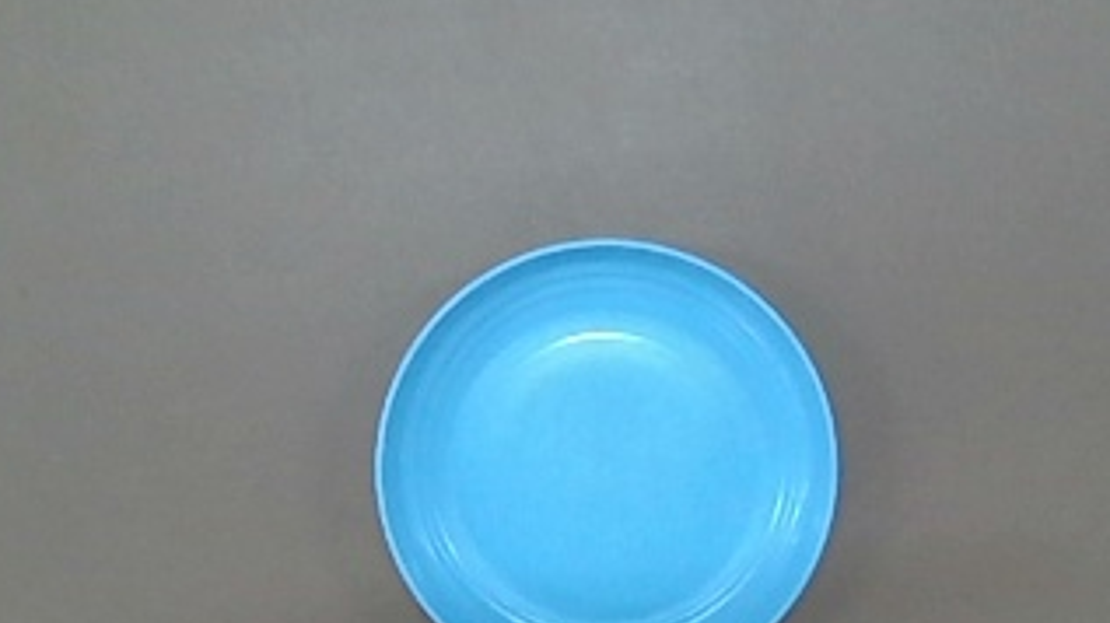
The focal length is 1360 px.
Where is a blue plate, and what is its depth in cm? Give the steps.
Position in the image: (607, 467)
Opposite edges: (376, 470), (838, 470)
Size in pixels = 838 − 376 = 462 px
True size ≈ 19.8 cm
Distance from the camera = focal length × true size / size in pixels = 1360 × 19.8 / 462 = 58.3 cm
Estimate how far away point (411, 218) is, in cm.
58.9
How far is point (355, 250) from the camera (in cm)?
59.1
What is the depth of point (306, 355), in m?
0.597
